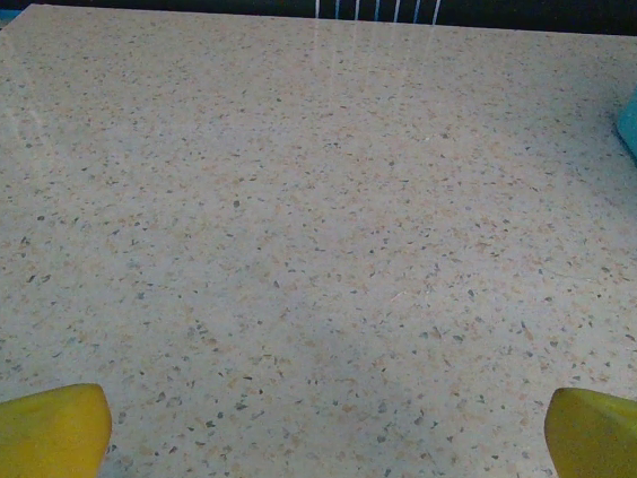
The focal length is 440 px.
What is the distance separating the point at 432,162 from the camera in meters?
0.266

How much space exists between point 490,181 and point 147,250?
0.629ft

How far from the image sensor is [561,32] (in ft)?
1.392

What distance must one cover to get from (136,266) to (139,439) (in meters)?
0.080

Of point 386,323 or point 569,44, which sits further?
point 569,44

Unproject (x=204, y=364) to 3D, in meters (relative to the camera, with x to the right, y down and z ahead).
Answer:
(-0.045, 0.050, 0.173)

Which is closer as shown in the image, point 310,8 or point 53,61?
point 53,61

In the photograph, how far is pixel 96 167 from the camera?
250mm

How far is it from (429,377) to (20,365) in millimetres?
161

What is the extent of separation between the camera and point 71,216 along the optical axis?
224 mm

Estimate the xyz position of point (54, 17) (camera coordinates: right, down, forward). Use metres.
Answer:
(-0.228, -0.192, 0.382)

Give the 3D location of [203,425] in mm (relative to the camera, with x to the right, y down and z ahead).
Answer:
(-42, 68, 157)

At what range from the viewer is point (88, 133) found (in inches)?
10.68

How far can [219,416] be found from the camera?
0.523 ft

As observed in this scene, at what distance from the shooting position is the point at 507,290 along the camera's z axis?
0.203 m

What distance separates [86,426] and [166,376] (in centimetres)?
8.6

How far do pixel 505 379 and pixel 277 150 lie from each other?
0.574 feet

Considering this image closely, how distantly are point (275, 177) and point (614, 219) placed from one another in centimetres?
18.9

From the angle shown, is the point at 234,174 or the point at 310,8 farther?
the point at 310,8

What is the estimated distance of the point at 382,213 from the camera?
23.4 centimetres

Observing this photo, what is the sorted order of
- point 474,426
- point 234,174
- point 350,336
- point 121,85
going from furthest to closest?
point 121,85
point 234,174
point 350,336
point 474,426

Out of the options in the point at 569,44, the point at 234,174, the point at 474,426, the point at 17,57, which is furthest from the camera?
the point at 569,44

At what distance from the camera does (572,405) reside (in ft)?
0.275
